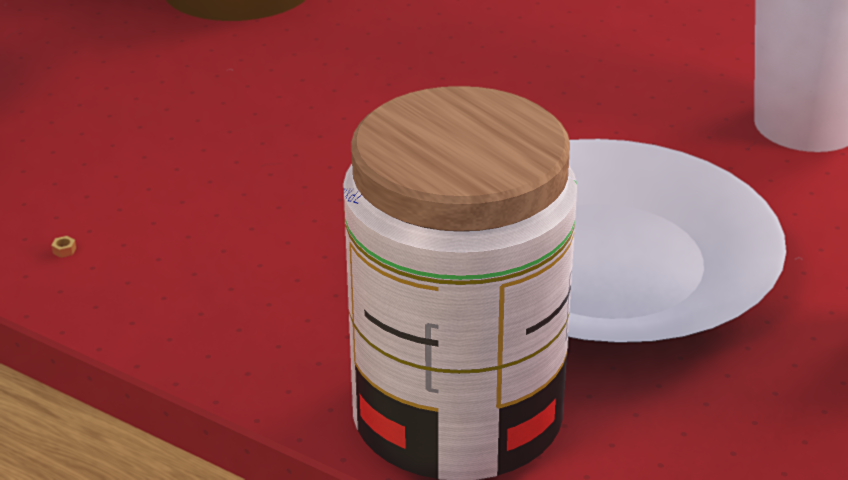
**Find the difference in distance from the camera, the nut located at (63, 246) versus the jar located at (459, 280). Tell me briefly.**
About 7.7 inches.

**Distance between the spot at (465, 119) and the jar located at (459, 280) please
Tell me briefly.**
About 2.6 inches, straight-line.

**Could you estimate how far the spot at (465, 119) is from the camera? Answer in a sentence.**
It's roughly 23.0 inches from the lens.

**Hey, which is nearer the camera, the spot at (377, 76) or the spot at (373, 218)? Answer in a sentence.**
The spot at (373, 218) is the nearer one.

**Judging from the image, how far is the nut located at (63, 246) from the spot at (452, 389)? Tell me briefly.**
Straight line: 9.9 inches.

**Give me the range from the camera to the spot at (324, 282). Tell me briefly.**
28.7 inches.

